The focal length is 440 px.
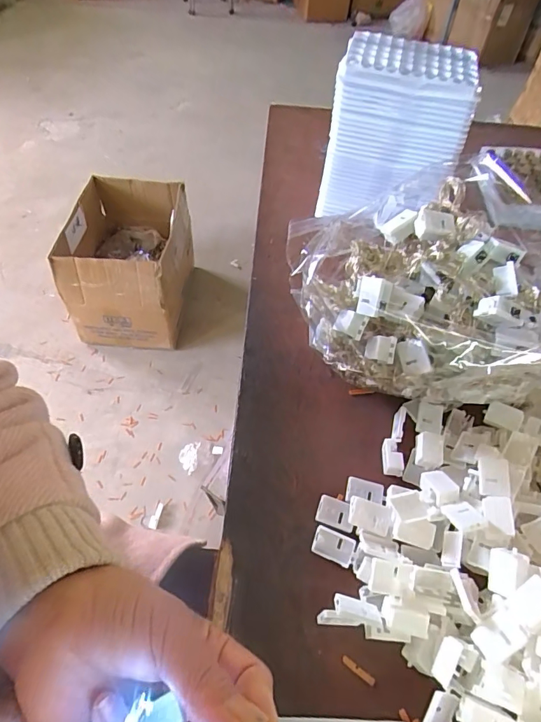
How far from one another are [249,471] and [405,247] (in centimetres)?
21.7

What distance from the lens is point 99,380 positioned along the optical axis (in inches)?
47.70

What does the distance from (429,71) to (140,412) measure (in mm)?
990

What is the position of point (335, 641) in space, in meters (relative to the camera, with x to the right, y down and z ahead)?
(0.040, 0.175, 0.275)

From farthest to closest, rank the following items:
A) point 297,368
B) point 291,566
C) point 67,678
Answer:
point 297,368, point 291,566, point 67,678

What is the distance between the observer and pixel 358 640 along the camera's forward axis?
0.28 meters

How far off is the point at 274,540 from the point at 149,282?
0.89 metres

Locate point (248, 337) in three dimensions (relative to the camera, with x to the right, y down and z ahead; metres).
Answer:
(-0.021, -0.022, 0.412)

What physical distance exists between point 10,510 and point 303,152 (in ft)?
1.86

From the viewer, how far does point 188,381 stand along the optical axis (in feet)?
4.09

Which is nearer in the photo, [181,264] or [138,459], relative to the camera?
[138,459]

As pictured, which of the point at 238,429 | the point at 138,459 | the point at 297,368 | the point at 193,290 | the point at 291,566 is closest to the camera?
the point at 291,566

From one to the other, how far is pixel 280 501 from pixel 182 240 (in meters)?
1.02

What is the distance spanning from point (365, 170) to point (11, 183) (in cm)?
174.5

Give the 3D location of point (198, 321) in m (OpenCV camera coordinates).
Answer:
(-0.230, -0.126, 1.398)

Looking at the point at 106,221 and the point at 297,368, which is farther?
the point at 106,221

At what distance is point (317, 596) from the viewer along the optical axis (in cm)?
29.1

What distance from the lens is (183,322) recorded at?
1.39m

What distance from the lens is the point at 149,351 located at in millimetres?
1286

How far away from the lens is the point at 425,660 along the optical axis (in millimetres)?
261

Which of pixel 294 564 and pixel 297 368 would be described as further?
pixel 297 368

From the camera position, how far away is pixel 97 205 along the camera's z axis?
1.32 m

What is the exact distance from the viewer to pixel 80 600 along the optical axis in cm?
20.6
